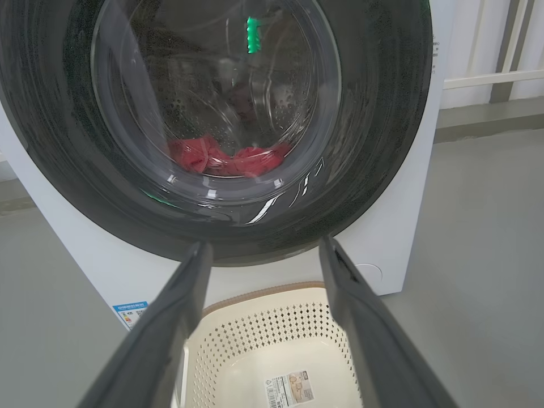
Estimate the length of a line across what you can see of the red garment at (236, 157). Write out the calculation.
Real size ≈ 18.0 cm
Opposite edges: (170, 149), (281, 163)
Size in pixels = √((281 − 170)² + (163 − 149)²) = 112 px
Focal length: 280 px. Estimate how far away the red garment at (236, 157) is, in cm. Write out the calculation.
Distance = focal length × real size / size in pixels = 280 × 18.0 / 112 = 45.0 cm
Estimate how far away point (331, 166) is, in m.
0.376
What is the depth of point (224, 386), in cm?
48.4
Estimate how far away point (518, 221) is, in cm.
72.8
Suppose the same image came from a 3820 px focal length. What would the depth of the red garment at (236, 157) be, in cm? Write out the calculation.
Distance = focal length × real size / size in pixels = 3820 × 18.0 / 112 = 613.9 cm
